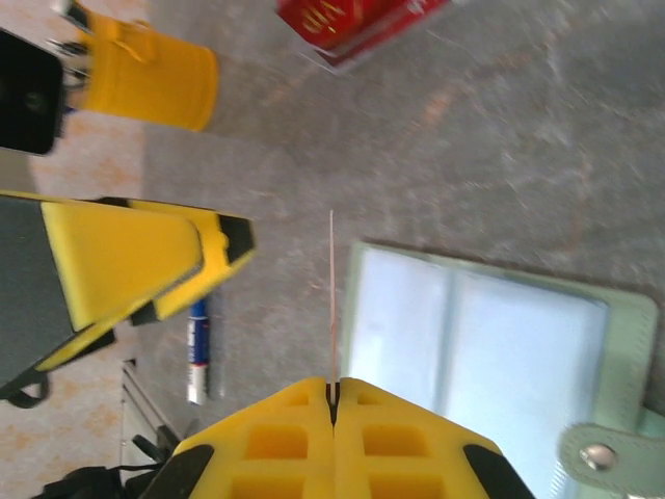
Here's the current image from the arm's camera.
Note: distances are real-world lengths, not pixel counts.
* **Distance (pixel (122, 71), pixel (259, 235)):** 19.7 cm
* **nearer to lens (pixel (631, 64) / pixel (268, 143)):** pixel (631, 64)
* **pixel (402, 238) depth:** 23.7 cm
* **farther target (pixel (398, 217), pixel (259, 235)):** pixel (259, 235)
* **pixel (74, 348) z-depth:** 12.3 cm
* **pixel (122, 71) depth estimate:** 36.7 cm
* **true distance pixel (398, 217) to pixel (631, 64):** 12.7 cm
